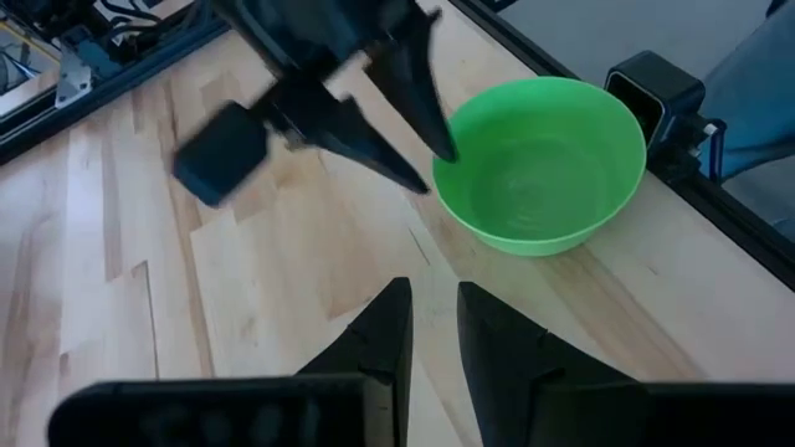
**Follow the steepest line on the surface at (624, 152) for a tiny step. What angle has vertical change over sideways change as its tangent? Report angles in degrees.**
77°

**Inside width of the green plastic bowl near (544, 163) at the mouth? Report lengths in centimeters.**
10.9cm

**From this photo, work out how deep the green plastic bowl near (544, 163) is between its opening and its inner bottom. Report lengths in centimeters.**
4.3cm

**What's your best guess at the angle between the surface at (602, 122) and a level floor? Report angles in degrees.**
74°

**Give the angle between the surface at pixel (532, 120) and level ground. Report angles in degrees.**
73°

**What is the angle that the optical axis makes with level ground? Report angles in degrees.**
56°

